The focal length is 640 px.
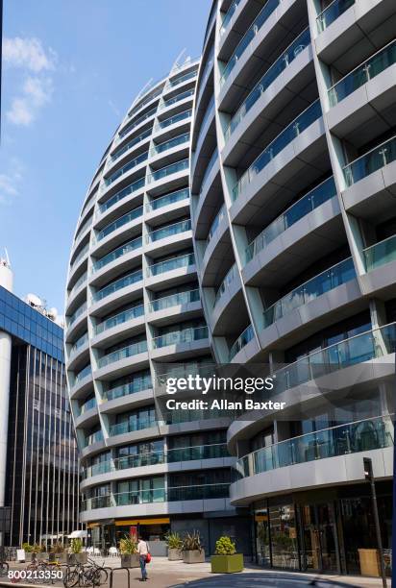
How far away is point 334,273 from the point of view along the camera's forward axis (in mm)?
21594

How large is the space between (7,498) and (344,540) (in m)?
57.0

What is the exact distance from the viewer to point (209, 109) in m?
34.1

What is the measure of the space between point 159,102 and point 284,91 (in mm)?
33638

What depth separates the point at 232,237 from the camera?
90.5 feet

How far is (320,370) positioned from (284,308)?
3.46 metres

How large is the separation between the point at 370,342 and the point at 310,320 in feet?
10.8

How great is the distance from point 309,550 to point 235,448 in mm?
11811

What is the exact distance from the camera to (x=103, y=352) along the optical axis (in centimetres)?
5122

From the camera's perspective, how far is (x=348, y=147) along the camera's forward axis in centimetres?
2186

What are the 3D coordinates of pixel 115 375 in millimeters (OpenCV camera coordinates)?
(-6172, 6100, 48031)

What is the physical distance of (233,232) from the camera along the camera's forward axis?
27.5 m

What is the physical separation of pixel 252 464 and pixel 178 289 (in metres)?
22.8

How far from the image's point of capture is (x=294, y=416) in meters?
24.2

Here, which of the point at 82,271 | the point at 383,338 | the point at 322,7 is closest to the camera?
the point at 383,338

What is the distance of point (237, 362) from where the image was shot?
28.7 metres

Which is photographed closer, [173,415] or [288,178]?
[288,178]

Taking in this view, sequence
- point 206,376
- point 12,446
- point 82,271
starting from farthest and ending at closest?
1. point 12,446
2. point 82,271
3. point 206,376

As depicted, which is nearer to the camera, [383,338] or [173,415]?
[383,338]

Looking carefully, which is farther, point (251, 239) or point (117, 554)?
point (117, 554)

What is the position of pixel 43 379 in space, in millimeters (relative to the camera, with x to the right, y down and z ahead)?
(-19191, 10702, 79562)

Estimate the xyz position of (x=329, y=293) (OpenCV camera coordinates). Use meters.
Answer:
(4.39, -0.02, 21.39)

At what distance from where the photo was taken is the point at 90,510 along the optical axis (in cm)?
4762
